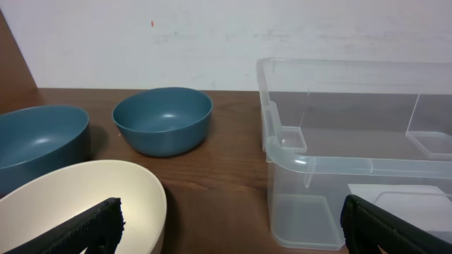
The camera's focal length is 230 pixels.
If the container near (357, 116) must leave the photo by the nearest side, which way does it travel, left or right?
right
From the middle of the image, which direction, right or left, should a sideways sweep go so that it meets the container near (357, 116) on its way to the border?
right
